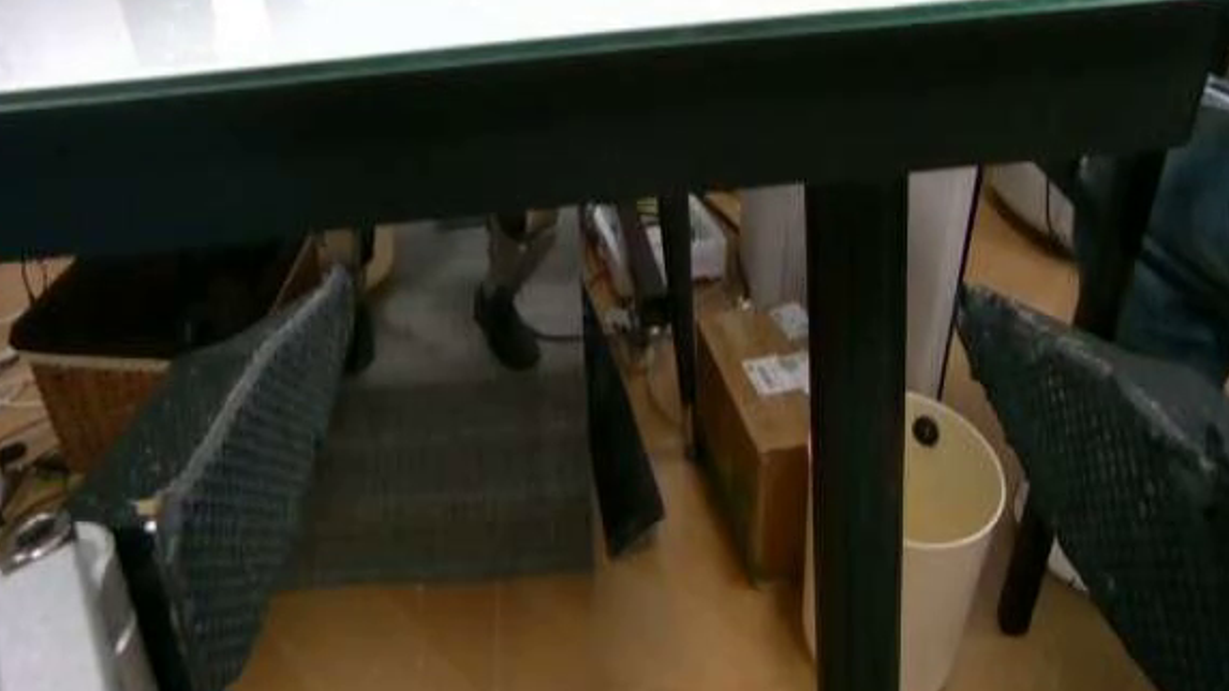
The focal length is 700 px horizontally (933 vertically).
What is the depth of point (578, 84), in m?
0.218
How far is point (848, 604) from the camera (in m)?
0.403
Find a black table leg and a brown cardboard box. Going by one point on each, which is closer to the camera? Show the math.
Black table leg: pixel (854, 222), depth ~ 30.8 cm
Brown cardboard box: pixel (753, 432), depth ~ 101.7 cm
Depths: 30.8 < 101.7
Closer to the camera: black table leg
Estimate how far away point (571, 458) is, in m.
1.143
